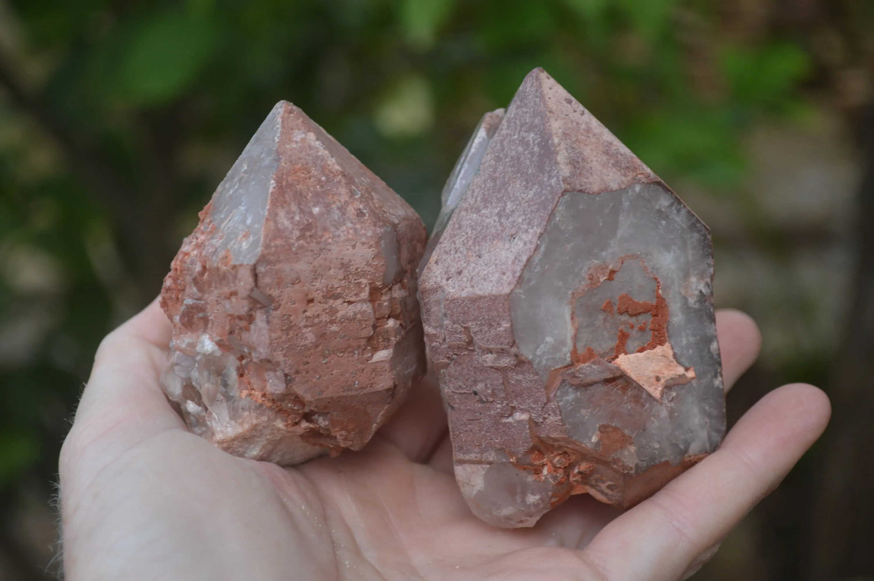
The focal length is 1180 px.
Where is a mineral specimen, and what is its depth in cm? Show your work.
Location: (570, 317)
Edge pixels: (538, 69), (587, 492)
Apparent size = √((587 − 538)² + (492 − 69)²) = 426 px
Real size ≈ 8.6 cm
Depth = focal length × real size ÷ apparent size = 1180 × 8.6 ÷ 426 = 23.8 cm
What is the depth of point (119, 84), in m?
0.29
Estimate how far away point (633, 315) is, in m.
0.24
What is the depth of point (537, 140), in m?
0.24
